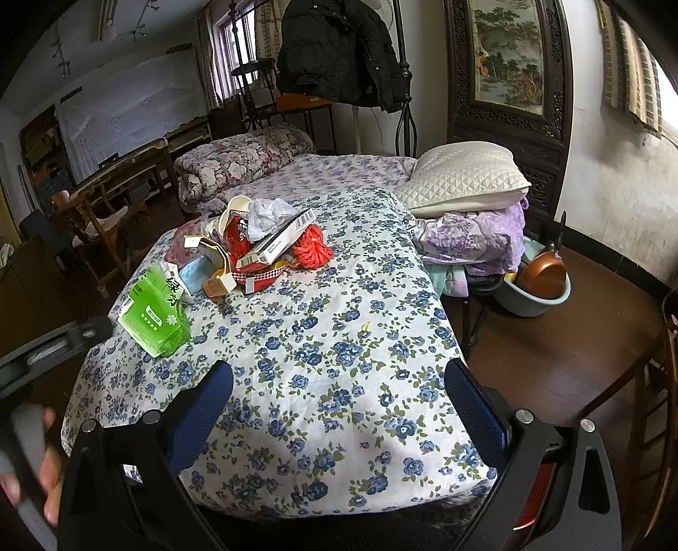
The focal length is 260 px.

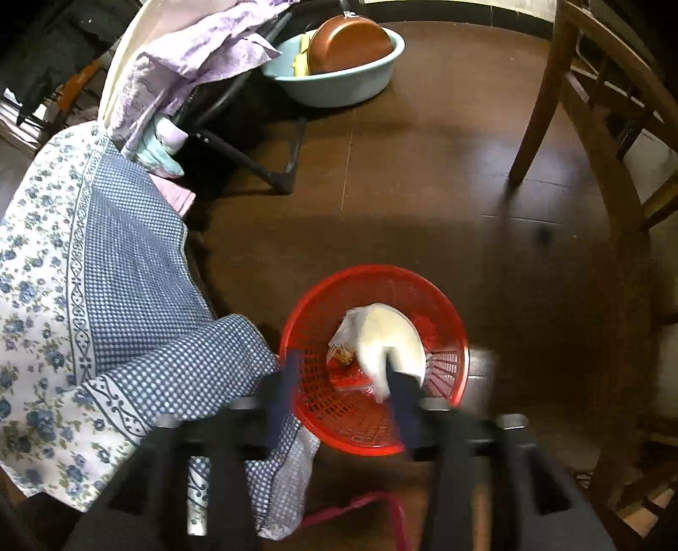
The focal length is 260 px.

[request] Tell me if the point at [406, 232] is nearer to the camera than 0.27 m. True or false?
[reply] False
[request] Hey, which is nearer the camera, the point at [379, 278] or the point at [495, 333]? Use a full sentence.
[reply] Comparing how far the point at [379, 278] and the point at [495, 333] are from the camera, the nearer is the point at [379, 278].
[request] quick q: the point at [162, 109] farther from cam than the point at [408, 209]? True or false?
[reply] False
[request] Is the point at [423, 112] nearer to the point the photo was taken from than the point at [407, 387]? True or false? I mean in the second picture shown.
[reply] False
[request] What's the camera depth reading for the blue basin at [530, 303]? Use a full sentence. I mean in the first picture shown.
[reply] The blue basin at [530, 303] lies at roughly 0.704 m from the camera.
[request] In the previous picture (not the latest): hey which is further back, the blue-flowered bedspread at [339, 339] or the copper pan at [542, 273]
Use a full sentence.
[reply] Comparing how far the blue-flowered bedspread at [339, 339] and the copper pan at [542, 273] are from the camera, the farther is the copper pan.
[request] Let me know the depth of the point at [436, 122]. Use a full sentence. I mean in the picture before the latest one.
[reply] The point at [436, 122] appears at a camera distance of 1.107 m.
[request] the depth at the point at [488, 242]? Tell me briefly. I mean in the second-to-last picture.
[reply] The depth of the point at [488, 242] is 0.451 m.
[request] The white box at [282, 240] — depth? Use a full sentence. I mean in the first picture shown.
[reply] The distance from the camera to the white box at [282, 240] comes out to 0.265 m.
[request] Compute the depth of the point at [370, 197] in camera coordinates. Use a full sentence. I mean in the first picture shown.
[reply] The estimated depth of the point at [370, 197] from the camera is 0.454 m.
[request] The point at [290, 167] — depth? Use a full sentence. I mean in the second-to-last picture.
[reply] The point at [290, 167] has a depth from the camera of 1.388 m.
